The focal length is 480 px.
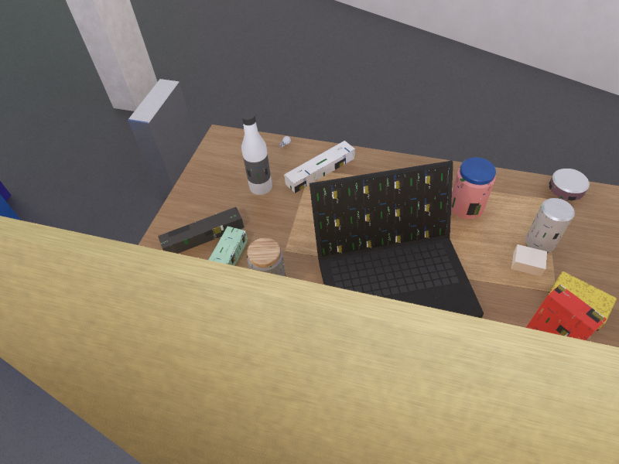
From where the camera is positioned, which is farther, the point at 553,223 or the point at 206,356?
the point at 553,223

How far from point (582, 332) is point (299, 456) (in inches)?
20.36

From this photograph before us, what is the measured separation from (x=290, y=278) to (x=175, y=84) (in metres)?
2.129

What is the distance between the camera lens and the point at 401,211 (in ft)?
3.473

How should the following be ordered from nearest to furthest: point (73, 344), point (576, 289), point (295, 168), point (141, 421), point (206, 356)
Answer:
point (206, 356) < point (73, 344) < point (141, 421) < point (576, 289) < point (295, 168)

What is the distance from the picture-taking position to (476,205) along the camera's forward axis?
1113 mm

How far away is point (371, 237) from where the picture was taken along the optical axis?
107.9cm

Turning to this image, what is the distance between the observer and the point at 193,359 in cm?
55.3

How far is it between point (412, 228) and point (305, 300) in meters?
0.749

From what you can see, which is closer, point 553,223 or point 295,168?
point 553,223

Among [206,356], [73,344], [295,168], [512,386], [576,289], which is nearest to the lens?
[512,386]

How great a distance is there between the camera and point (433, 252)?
1087mm

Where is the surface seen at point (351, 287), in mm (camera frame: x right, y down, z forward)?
(92, 120, 1041)

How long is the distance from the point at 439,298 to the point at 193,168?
73.1 centimetres

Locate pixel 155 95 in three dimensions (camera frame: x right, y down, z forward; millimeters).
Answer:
(-720, -637, 2239)

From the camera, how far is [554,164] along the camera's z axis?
8.402ft

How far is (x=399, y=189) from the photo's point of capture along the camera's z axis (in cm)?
103.2

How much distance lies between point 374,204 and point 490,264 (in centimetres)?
29.9

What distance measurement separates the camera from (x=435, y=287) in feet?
3.386

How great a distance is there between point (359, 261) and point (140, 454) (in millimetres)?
792

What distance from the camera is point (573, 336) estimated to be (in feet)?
2.727

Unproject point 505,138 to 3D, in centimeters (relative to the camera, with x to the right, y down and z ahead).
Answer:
(110.6, -53.0, 270.5)

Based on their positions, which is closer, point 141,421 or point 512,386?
point 512,386
